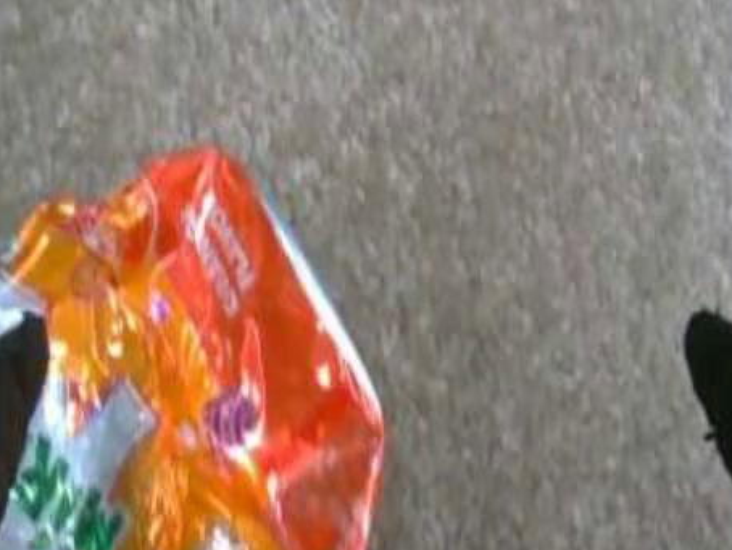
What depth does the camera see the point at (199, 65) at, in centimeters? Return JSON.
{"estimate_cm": 19.6}

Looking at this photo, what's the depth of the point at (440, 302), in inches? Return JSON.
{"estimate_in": 7.3}

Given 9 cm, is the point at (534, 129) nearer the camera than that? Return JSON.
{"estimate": false}

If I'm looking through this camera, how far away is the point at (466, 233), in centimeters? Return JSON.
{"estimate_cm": 19.2}

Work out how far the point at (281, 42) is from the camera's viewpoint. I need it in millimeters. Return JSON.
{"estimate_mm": 203}

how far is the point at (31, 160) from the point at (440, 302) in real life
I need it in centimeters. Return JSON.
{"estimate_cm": 9.9}

